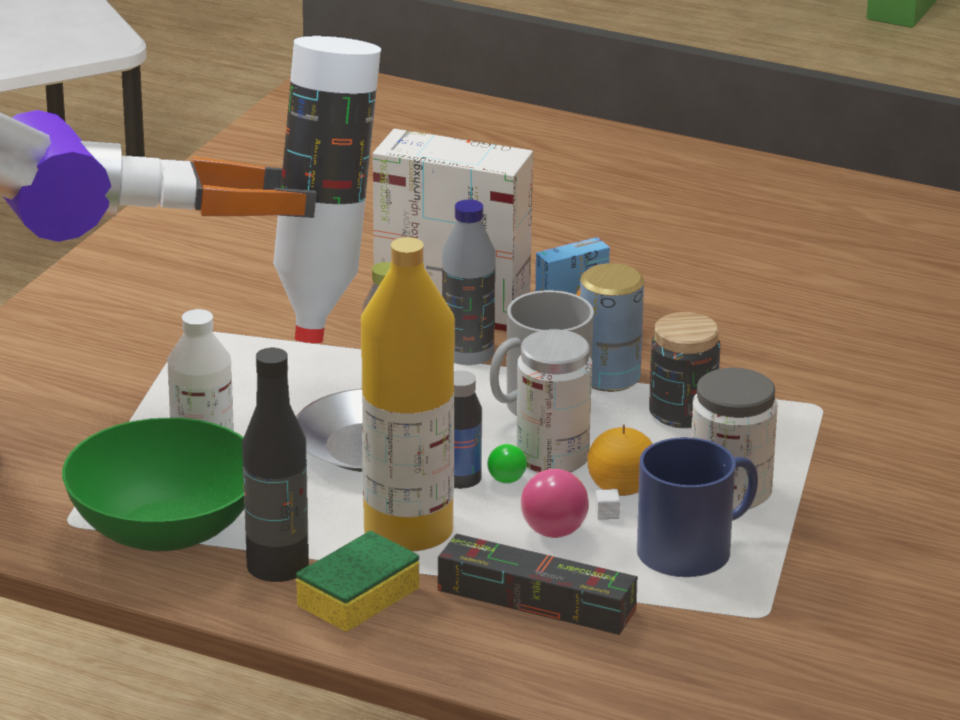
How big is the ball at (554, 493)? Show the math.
True span ≈ 6.5 cm
Endpoints: (554, 469), (554, 537)
Apparent span = 537 - 469 = 68 px
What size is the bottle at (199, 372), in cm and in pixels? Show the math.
True span ≈ 10.9 cm
Endpoints: (197, 310), (201, 419)
Apparent span = √((201 - 197)² + (419 - 310)²) = 109 px
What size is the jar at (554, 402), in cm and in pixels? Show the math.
True span ≈ 13.8 cm
Endpoints: (554, 330), (554, 468)
Apparent span = 468 - 330 = 138 px
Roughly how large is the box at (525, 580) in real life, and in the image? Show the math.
True span ≈ 19.3 cm
Endpoints: (437, 559), (636, 607)
Apparent span = √((636 - 437)² + (607 - 559)²) = 205 px
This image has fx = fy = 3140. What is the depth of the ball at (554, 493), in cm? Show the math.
Depth = focal length · true span / apparent span = 3140 · 6.5 / 68 = 300.1 cm
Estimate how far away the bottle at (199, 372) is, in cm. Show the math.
Depth = focal length · true span / apparent span = 3140 · 10.9 / 109 = 314.0 cm
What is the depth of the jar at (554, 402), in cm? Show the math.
Depth = focal length · true span / apparent span = 3140 · 13.8 / 138 = 314.0 cm
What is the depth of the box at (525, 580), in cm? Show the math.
Depth = focal length · true span / apparent span = 3140 · 19.3 / 205 = 295.6 cm
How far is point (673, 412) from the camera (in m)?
3.220
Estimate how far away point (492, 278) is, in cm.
331.0
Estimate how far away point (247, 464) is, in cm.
293.2
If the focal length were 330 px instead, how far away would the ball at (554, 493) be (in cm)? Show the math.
Depth = focal length · true span / apparent span = 330 · 6.5 / 68 = 31.5 cm
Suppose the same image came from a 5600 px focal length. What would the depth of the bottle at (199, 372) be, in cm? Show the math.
Depth = focal length · true span / apparent span = 5600 · 10.9 / 109 = 560.0 cm
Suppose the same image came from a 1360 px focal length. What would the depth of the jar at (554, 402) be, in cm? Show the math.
Depth = focal length · true span / apparent span = 1360 · 13.8 / 138 = 136.0 cm
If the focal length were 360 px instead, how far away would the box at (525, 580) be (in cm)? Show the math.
Depth = focal length · true span / apparent span = 360 · 19.3 / 205 = 33.9 cm
